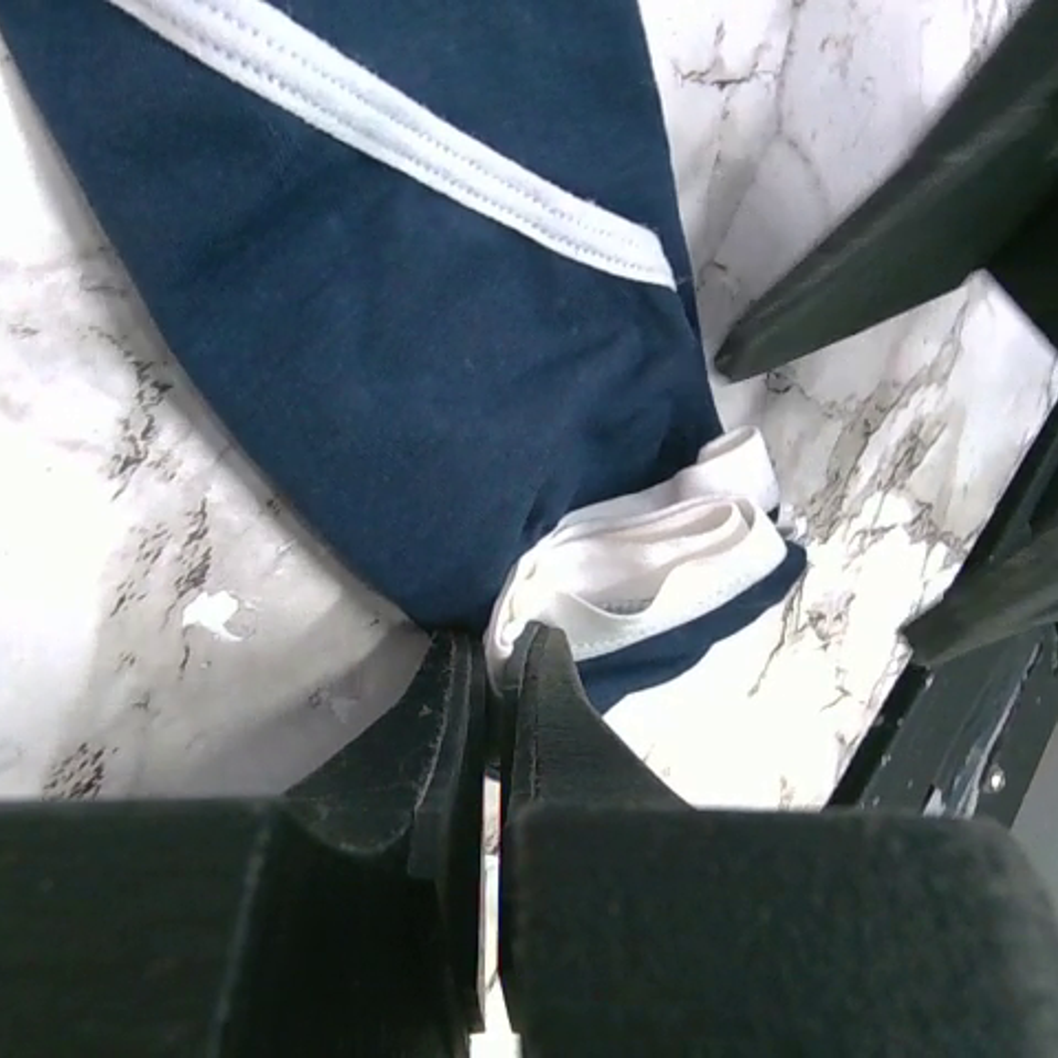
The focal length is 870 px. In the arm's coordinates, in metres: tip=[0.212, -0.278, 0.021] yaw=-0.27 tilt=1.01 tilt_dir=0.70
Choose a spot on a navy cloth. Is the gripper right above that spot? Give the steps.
Navy cloth: at (433, 380)
Spot straight below the gripper: (468, 639)
Error right in the picture ≈ -0.018 m
Error up in the picture ≈ 0.045 m
Picture right, in the arm's axes = (cos(yaw), sin(yaw)) = (cos(-0.27), sin(-0.27)) = (0.964, -0.267)
Picture up, in the arm's axes = (-sin(yaw), cos(yaw)) = (0.267, 0.964)
Move = error right × picture right + error up × picture up = -0.018 × (0.964, -0.267) + 0.045 × (0.267, 0.964) = (-0.005, 0.048) m
Target = tip + move = (0.212, -0.278) + (-0.005, 0.048) = (0.207, -0.230) m
Distance to move = √((-0.005)² + 0.048²) = 0.048 m
Lined up (within 0.02 m)? 0.048 ≥ 0.02, so no
